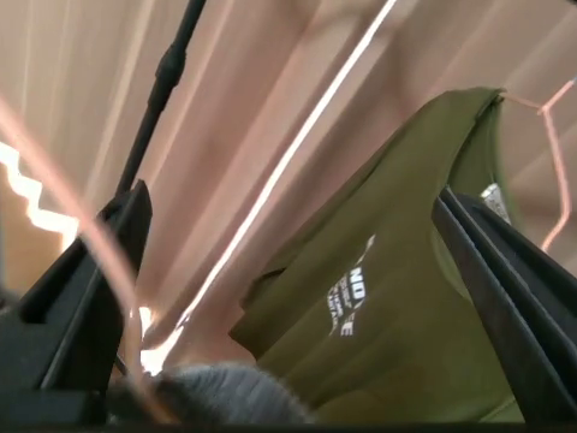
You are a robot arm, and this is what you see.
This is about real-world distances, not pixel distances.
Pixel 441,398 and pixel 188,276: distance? ~70 centimeters.
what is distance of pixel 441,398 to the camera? ~28 centimeters.
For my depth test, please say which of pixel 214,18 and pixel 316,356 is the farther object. Pixel 214,18.
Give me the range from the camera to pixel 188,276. ~89 centimeters.
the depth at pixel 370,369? ~35 centimeters.
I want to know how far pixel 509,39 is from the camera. ~44 centimeters.
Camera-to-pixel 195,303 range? ~92 centimeters.
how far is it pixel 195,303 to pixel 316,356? ~57 centimeters.
